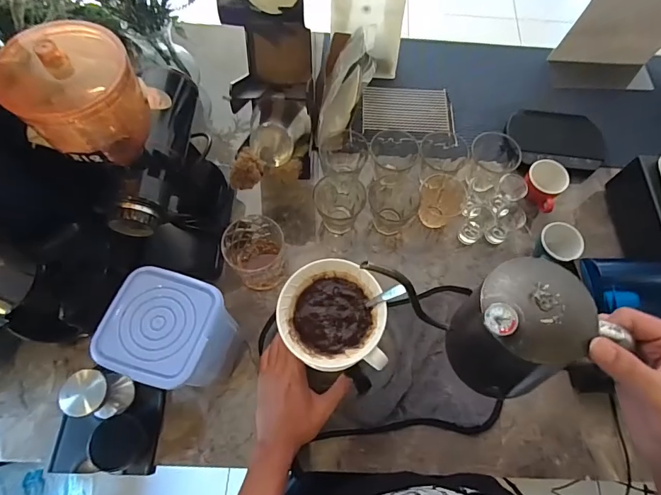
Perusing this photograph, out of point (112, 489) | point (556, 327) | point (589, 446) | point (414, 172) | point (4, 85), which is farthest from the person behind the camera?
point (112, 489)

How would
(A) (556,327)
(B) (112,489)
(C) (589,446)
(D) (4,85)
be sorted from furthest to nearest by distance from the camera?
(B) (112,489) > (C) (589,446) > (D) (4,85) > (A) (556,327)

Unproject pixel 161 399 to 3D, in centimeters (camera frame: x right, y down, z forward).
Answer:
(-22.8, 20.6, 57.6)

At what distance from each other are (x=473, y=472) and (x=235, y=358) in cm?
35.5

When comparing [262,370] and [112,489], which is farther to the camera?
[112,489]

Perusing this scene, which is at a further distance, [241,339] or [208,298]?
[241,339]

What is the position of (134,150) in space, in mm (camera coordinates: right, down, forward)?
(-215, -107, 458)

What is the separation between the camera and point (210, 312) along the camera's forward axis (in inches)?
16.84

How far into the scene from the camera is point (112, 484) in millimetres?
1343

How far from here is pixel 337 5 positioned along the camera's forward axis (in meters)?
0.693

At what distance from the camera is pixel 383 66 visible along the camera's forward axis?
0.766 m

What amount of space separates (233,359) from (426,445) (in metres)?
0.289

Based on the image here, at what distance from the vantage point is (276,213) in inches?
27.23

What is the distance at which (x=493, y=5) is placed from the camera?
2.217 metres

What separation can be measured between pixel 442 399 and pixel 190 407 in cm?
34.7

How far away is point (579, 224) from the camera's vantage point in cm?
68.3

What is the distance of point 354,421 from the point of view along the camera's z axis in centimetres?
55.2

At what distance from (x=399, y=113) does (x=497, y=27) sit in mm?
1938

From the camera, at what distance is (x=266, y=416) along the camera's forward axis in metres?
0.538

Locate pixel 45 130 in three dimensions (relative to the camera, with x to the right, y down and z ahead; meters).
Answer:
(-0.243, -0.101, 0.360)

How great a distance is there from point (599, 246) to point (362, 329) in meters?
0.488

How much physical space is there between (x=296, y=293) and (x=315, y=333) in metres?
0.048

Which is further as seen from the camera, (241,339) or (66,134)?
(241,339)
